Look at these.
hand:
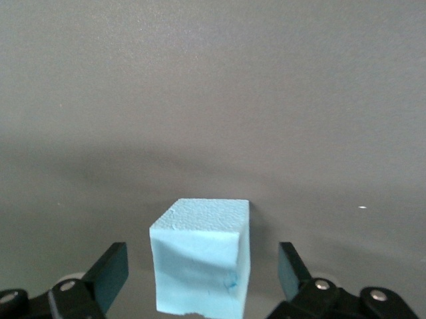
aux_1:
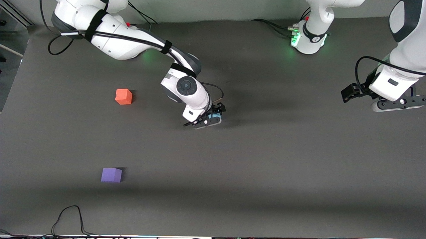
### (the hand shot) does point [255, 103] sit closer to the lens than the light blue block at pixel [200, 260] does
no

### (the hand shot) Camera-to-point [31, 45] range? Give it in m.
0.217 meters

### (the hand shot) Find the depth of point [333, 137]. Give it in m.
0.185 meters

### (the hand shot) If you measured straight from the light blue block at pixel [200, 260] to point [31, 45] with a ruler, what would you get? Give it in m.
0.225 meters

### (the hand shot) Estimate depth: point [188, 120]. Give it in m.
0.203 meters

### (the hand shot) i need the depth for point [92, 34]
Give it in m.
0.205 meters

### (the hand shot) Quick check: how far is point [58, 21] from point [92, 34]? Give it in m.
0.032 meters

